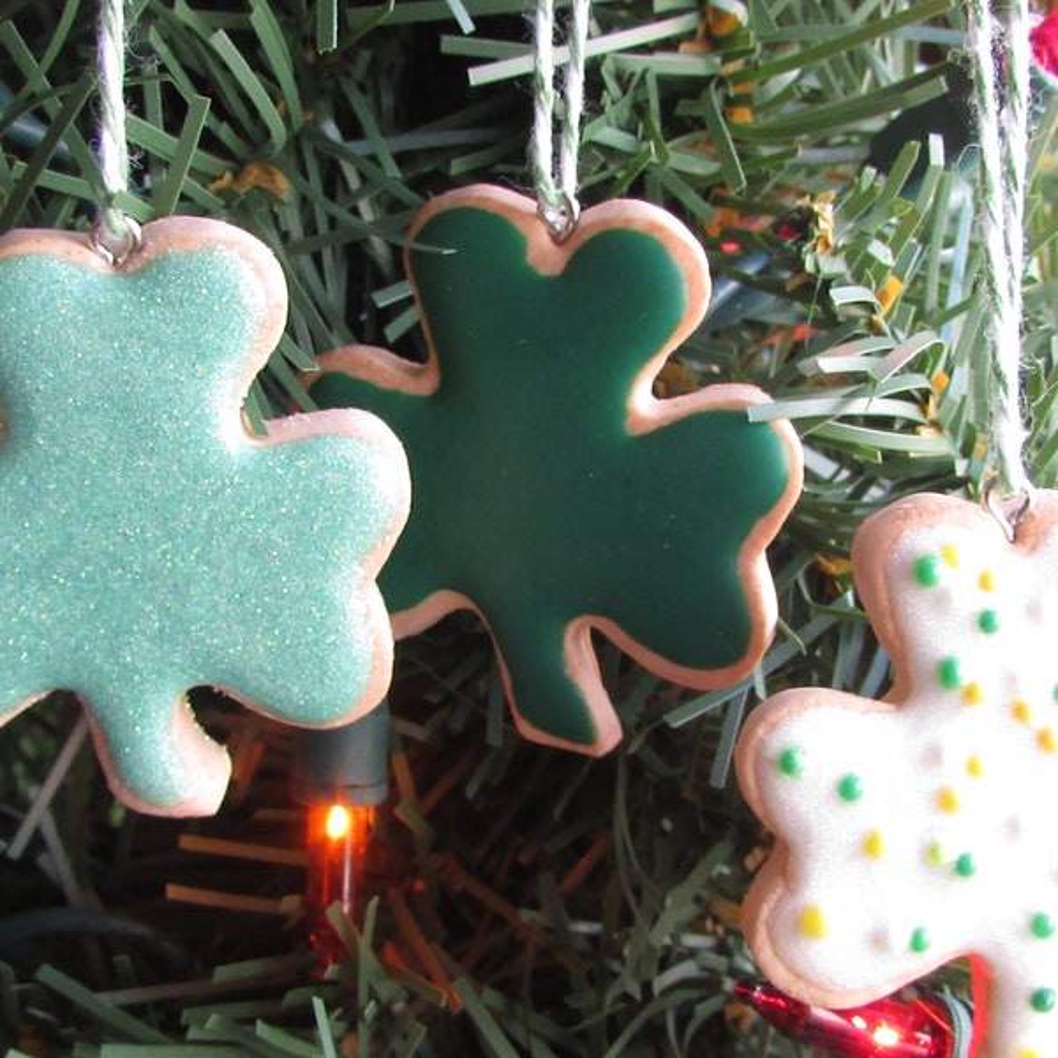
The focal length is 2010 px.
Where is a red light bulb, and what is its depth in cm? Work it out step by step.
Position in the image: (339, 819)
Edges: (325, 967), (350, 723)
Span in the image = √((350 - 325)² + (967 - 723)²) = 245 px
Real span ≈ 2.2 cm
Distance from the camera = focal length × real span / span in the image = 2010 × 2.2 / 245 = 18.0 cm
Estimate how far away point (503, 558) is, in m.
0.175
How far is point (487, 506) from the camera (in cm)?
17.5
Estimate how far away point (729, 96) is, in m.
0.182
